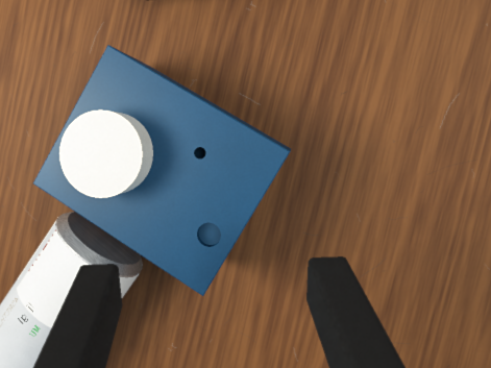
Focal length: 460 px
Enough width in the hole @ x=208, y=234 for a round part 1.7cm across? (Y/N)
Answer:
N
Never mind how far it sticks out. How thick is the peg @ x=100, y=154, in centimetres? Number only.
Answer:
3.8
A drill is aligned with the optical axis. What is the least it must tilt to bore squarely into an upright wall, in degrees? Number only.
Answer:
82
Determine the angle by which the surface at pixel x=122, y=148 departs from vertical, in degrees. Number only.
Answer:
90
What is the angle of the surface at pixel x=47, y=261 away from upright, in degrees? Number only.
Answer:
62
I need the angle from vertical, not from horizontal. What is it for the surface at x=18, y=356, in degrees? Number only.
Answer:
83
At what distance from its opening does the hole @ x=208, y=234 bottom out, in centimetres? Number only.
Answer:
0.4
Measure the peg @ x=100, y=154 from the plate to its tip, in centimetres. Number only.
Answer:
1.5
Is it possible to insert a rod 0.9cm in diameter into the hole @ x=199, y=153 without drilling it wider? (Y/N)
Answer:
N
